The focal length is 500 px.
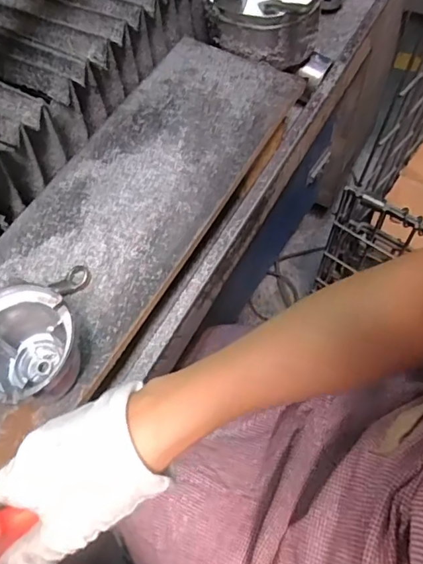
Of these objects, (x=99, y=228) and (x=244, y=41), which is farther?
(x=244, y=41)

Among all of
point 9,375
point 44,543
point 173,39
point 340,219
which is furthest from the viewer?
point 340,219

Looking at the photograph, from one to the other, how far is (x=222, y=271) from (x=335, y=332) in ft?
0.931

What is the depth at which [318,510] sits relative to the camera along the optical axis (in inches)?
17.57

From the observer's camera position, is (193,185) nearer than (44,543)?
No

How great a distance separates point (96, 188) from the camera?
541 millimetres

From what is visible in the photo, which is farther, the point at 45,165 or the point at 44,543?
the point at 45,165

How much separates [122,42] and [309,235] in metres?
0.831

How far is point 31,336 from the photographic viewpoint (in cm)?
44.9

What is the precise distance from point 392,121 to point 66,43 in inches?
17.55

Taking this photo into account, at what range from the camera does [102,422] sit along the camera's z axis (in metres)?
0.294

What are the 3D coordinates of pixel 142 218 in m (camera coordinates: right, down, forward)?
(-0.073, -0.069, 0.521)

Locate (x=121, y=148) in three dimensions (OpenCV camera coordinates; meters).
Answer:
(-0.106, -0.158, 0.565)

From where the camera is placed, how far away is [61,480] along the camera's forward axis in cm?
28.7

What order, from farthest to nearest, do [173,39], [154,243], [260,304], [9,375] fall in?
[260,304]
[173,39]
[154,243]
[9,375]

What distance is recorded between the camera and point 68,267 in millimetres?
498

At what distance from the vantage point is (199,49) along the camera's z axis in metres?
0.628

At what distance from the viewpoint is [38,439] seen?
0.300 meters

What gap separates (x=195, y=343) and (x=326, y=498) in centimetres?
32.9

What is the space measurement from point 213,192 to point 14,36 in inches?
11.49

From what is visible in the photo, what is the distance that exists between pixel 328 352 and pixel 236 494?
0.295 m

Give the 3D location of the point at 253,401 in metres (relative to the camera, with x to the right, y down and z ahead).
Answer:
(0.024, 0.068, 0.305)

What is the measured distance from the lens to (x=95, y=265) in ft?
1.640
